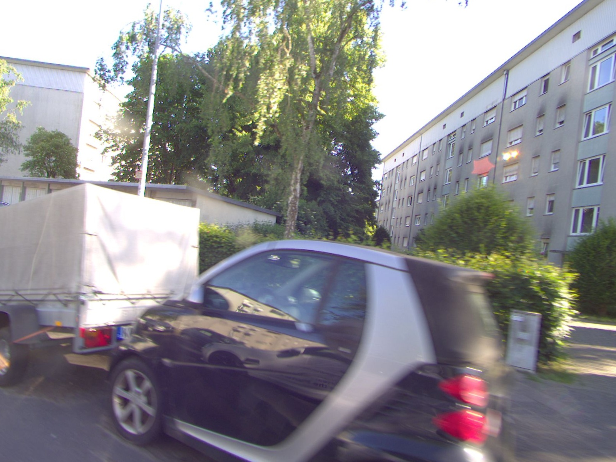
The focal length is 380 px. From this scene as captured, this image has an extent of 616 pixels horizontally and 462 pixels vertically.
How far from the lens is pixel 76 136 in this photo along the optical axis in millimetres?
40872

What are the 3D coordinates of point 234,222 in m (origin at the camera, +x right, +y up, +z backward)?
(-3.39, 0.37, -17.27)

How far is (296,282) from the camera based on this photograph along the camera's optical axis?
3515 millimetres

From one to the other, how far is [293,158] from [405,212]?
44.3m

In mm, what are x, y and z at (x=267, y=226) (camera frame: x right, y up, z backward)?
(-1864, 176, -17114)

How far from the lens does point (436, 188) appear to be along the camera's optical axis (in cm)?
4310

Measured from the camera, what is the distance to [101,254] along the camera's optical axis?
3003mm

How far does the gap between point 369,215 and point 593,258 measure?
1985 cm

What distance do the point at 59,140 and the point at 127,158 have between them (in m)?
7.12

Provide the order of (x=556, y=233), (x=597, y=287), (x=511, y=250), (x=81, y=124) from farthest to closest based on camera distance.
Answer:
(x=81, y=124) → (x=556, y=233) → (x=597, y=287) → (x=511, y=250)

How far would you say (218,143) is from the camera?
10.1 meters

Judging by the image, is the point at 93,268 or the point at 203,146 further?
the point at 203,146

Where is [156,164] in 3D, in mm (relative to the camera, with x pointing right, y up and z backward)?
(-12847, 5372, -31691)

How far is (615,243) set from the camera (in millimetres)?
12704

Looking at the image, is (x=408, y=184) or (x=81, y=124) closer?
(x=81, y=124)

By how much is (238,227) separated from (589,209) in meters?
20.3

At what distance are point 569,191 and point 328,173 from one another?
1416 cm

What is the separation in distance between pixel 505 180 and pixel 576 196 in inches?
302

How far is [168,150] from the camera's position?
3558 cm

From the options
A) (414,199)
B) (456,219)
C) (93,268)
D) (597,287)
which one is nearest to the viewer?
(93,268)

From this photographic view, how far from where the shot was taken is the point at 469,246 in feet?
21.8

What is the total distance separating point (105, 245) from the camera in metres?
3.03

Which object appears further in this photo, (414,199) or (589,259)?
(414,199)
